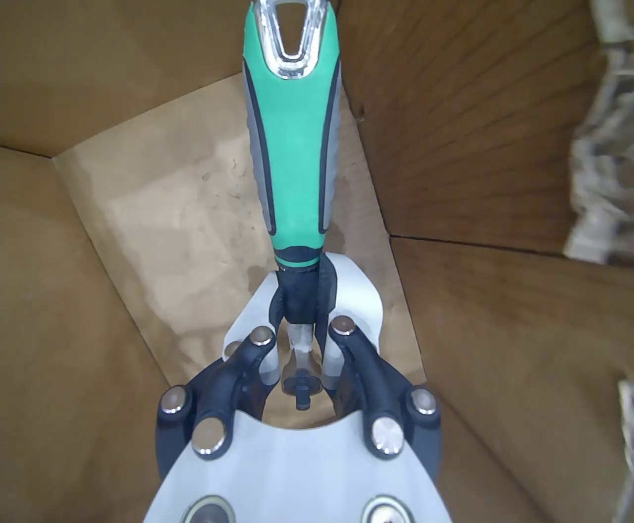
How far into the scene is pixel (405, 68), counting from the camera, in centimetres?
9.6 cm
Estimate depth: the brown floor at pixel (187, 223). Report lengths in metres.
0.184 m
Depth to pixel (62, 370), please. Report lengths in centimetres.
13.0 cm
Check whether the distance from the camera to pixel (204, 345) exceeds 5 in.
yep
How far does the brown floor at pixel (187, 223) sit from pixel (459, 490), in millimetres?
259 mm
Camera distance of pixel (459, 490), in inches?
5.5 in
